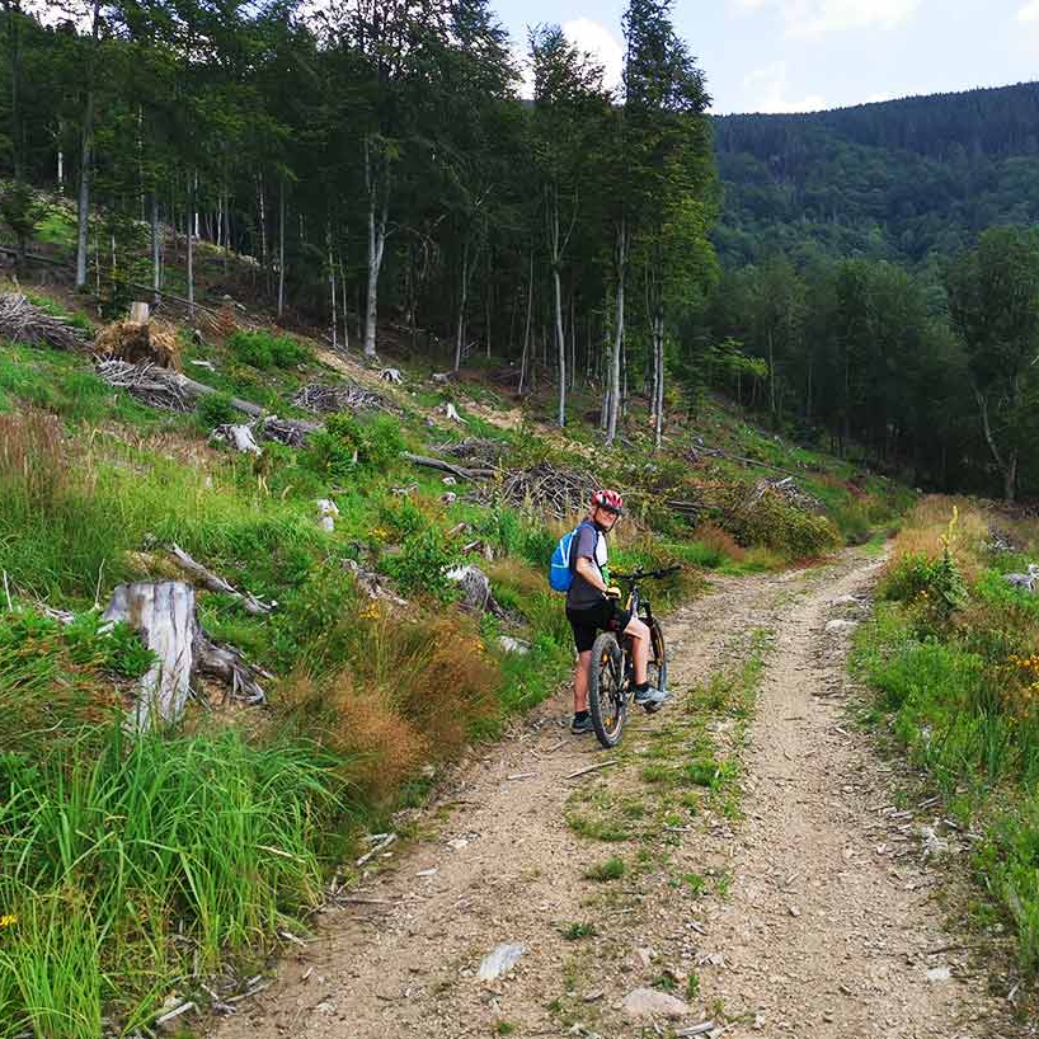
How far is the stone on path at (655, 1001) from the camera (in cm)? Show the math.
Edges: (621, 1007), (689, 1008)
Physical size ≈ 30.1 cm
Size in the image = √((689 − 621)² + (1008 − 1007)²) = 68 px
Focal length ≈ 790 px
Depth = focal length × physical size ÷ size in the image = 790 × 30.1 ÷ 68 = 349.7 cm
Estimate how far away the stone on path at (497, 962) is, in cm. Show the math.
Edges: (478, 978), (522, 945)
Physical size ≈ 26.5 cm
Size in the image = √((522 − 478)² + (978 − 945)²) = 55 px
Depth = focal length × physical size ÷ size in the image = 790 × 26.5 ÷ 55 = 380.6 cm
